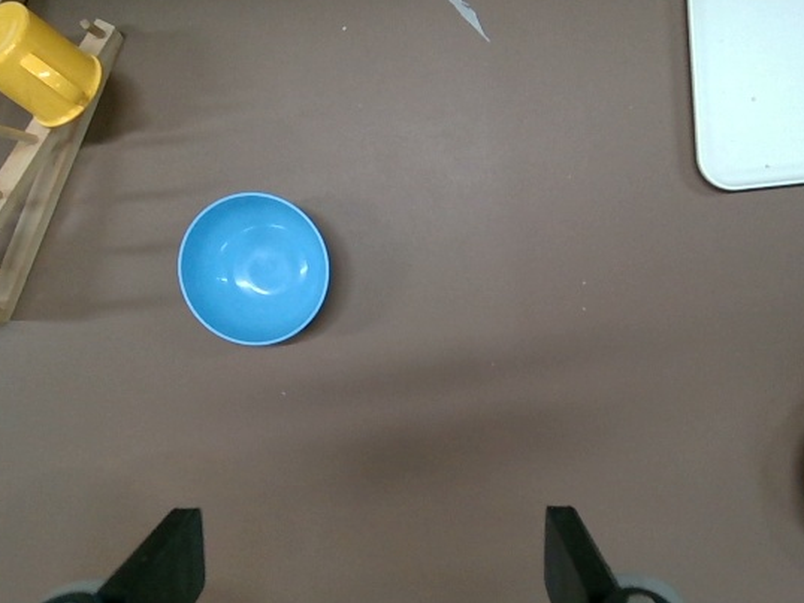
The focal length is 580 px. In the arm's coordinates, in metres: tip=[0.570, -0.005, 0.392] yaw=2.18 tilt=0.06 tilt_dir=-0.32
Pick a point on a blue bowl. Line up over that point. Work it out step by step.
Blue bowl: at (253, 257)
Where the gripper would land: (421, 314)
Gap right in the image ~ -0.159 m
Gap up in the image ~ 0.059 m
Image right, in the arm's axes = (cos(yaw), sin(yaw)) = (cos(2.18), sin(2.18)) = (-0.572, 0.820)
Image up, in the arm's axes = (-sin(yaw), cos(yaw)) = (-0.820, -0.572)
Move = gap right * image right + gap up * image up = -0.159 * (-0.572, 0.820) + 0.059 * (-0.820, -0.572) = (0.043, -0.164) m
Target = tip + move = (0.570, -0.005) + (0.043, -0.164) = (0.613, -0.169) m
Length of the move = sqrt(0.043**2 + (-0.164)**2) = 0.170 m
Lined up to begin with (within 0.02 m)? 0.170 >= 0.02, so no
